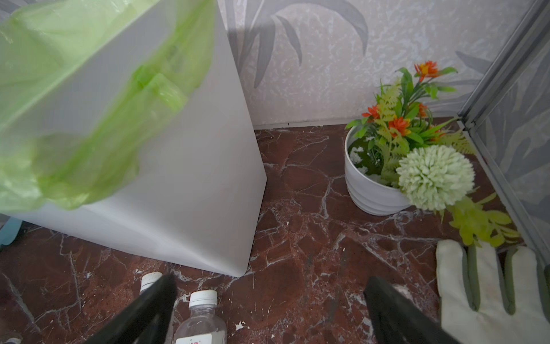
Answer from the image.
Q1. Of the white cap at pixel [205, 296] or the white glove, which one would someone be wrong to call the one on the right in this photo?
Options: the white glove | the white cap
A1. the white cap

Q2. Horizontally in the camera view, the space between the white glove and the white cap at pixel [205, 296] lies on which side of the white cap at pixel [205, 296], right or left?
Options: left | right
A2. right

